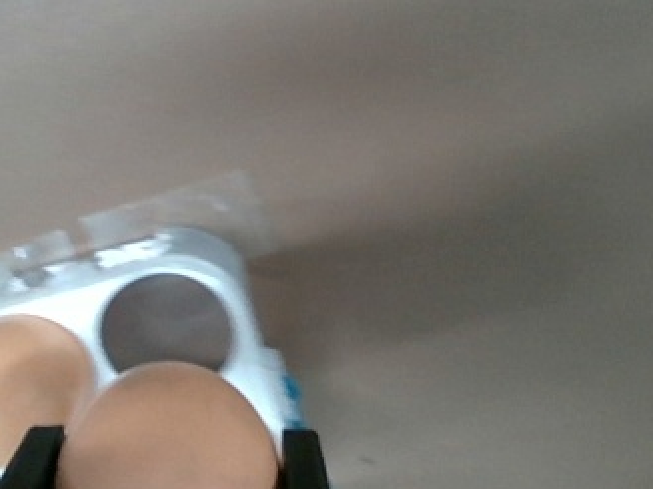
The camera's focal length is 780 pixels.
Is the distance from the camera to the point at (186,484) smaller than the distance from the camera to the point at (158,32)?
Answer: yes
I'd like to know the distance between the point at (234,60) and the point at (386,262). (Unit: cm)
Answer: ~8.2 cm
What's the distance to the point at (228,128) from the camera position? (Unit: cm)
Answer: ~23.9 cm
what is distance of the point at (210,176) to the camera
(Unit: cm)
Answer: ~24.3 cm
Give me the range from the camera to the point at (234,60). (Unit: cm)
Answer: ~23.2 cm
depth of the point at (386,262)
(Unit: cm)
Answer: ~25.9 cm
